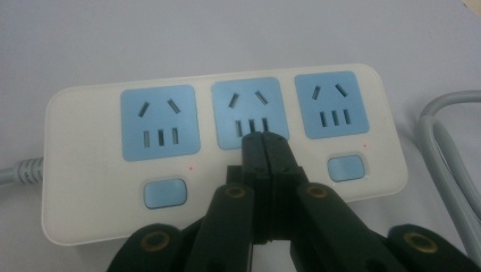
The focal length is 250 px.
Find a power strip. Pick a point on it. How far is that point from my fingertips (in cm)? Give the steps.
Where the fingertips would meet: pixel (259, 154), depth ≈ 11.2 cm
Power strip: pixel (142, 137), depth ≈ 11.0 cm
Forward = object depth − fingertip depth = 11.0 − 11.2 = -0.2 cm
Right of the fingertips ≈ -5.2 cm
Down from the fingertips ≈ -0.8 cm
Straight-line distance = √(forward² + right² + down²) = √((-0.2)² + (-5.2)² + (-0.8)²) = 5.3 cm
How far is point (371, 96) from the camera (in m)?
0.127
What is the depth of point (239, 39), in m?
0.161
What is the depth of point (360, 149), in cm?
12.0
